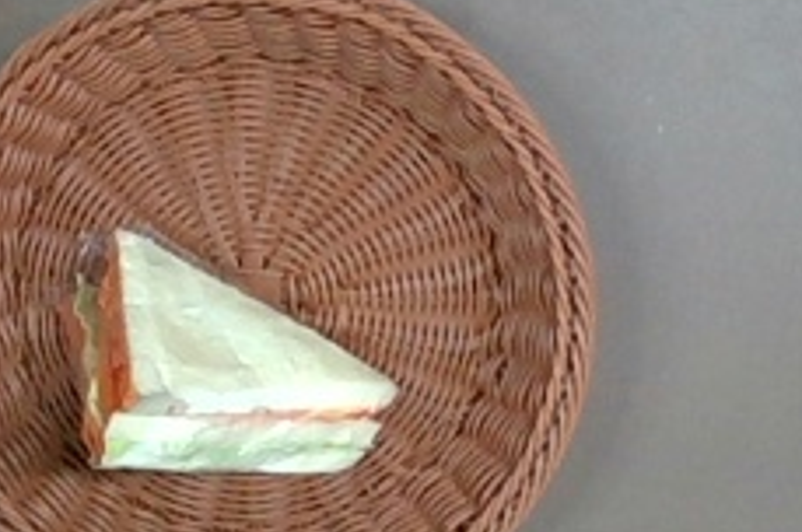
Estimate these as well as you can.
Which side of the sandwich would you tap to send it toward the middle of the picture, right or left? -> left
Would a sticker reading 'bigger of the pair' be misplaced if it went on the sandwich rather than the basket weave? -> yes
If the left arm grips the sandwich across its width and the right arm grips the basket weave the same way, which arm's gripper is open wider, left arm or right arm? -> right arm
